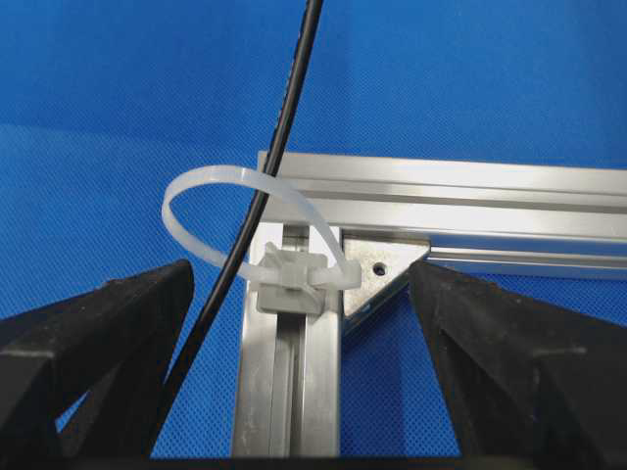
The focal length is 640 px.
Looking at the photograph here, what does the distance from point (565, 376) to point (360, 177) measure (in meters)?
0.131

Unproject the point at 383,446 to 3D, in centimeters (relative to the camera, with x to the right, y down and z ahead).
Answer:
(2.2, 6.2, 19.3)

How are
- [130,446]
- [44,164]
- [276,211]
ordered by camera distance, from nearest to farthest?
[130,446]
[276,211]
[44,164]

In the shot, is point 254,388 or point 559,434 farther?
point 254,388

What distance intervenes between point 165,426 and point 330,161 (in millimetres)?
99

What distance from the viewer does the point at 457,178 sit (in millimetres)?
209

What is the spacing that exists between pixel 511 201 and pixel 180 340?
0.116m

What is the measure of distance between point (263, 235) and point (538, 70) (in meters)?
0.152

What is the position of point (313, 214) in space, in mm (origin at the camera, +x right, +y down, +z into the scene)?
(1, -7, 154)

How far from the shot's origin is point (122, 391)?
12.4 cm

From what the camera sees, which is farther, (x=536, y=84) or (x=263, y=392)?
(x=536, y=84)

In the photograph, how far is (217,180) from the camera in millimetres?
140

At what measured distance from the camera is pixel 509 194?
20.7 centimetres

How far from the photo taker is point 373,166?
21.1 centimetres

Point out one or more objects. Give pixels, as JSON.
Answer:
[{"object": "wire", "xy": [279, 147]}]

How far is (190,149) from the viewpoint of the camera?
0.799 ft

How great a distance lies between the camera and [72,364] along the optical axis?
0.301ft

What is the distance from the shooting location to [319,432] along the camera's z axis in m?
0.168
